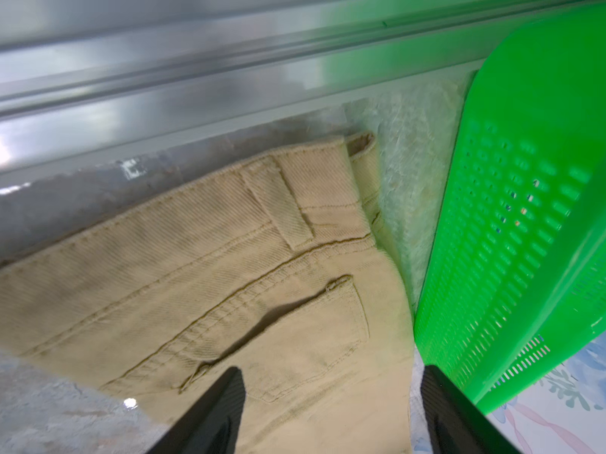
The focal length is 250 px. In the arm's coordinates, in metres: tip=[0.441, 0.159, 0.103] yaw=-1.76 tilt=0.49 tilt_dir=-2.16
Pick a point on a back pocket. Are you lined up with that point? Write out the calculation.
Back pocket: at (320, 333)
Going straight down, the gripper lands at: (278, 252)
Gap right in the image ≈ 0.025 m
Gap up in the image ≈ -0.097 m
Image right, in the arm's axes = (cos(yaw), sin(yaw)) = (cos(-1.76), sin(-1.76)) = (-0.188, -0.982)
Image up, in the arm's axes = (-sin(yaw), cos(yaw)) = (0.982, -0.188)
Move = gap right × image right + gap up × image up = 0.025 × (-0.188, -0.982) + (-0.097) × (0.982, -0.188) = (-0.100, -0.006) m
Goal = tip + move = (0.441, 0.159) + (-0.100, -0.006) = (0.341, 0.153) m
Length of the move = √((-0.100)² + (-0.006)²) = 0.100 m
Lined up (within 0.02 m)? 0.100 ≥ 0.02, so no
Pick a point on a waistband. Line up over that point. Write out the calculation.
Waistband: at (210, 220)
Going straight down, the gripper lands at: (278, 252)
Gap right in the image ≈ -0.028 m
Gap up in the image ≈ 0.029 m
Image right, in the arm's axes = (cos(yaw), sin(yaw)) = (cos(-1.76), sin(-1.76)) = (-0.188, -0.982)
Image up, in the arm's axes = (-sin(yaw), cos(yaw)) = (0.982, -0.188)
Move = gap right × image right + gap up × image up = -0.028 × (-0.188, -0.982) + 0.029 × (0.982, -0.188) = (0.034, 0.022) m
Goal = tip + move = (0.441, 0.159) + (0.034, 0.022) = (0.475, 0.181) m
Length of the move = √(0.034² + 0.022²) = 0.040 m
Already lined up (within 0.02 m)? 0.040 ≥ 0.02, so no
